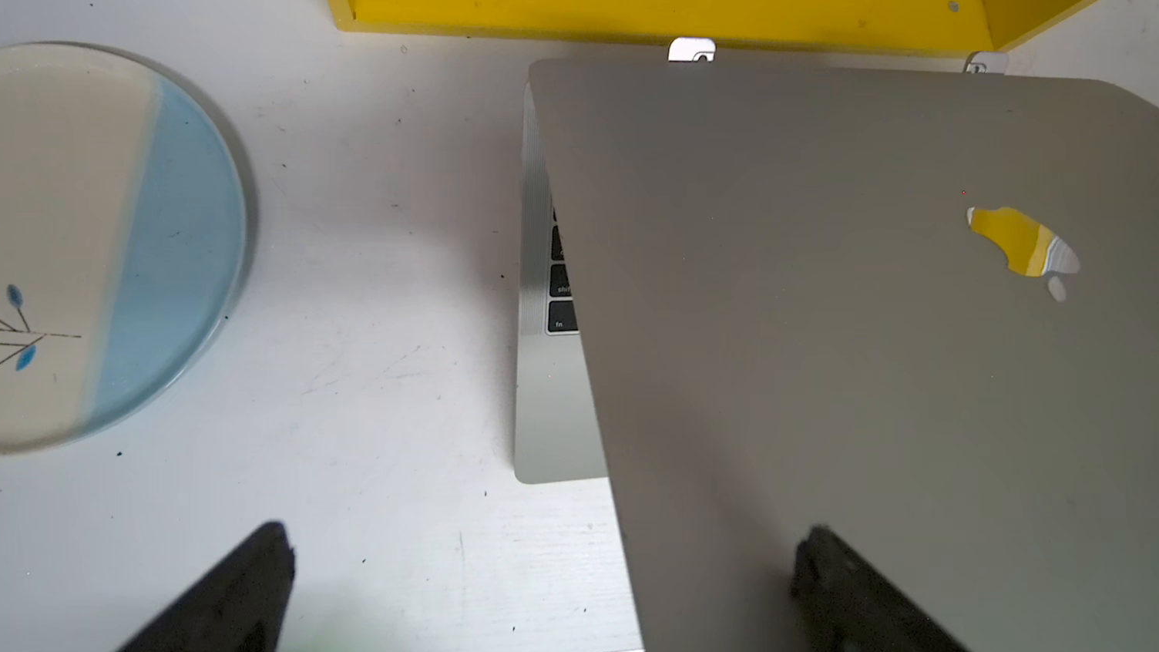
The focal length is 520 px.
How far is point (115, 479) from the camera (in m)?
0.274
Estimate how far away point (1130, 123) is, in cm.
23.9
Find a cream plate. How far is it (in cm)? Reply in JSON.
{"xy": [31, 199], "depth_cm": 28.6}
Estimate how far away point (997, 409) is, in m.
0.132
